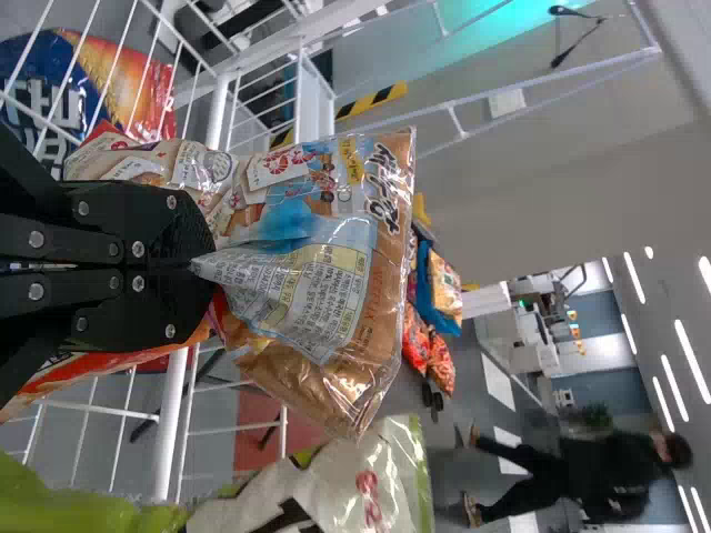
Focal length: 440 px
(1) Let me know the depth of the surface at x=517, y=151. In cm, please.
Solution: Approximately 146.6 centimetres.
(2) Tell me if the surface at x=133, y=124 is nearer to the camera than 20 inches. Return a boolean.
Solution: True
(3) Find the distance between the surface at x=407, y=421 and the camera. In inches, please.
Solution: Looks like 8.7 inches.
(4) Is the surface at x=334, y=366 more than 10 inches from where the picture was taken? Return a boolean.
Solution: False
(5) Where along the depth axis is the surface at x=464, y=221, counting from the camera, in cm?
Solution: About 162.5 centimetres.
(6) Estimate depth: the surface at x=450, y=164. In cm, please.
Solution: Maybe 158.0 centimetres.
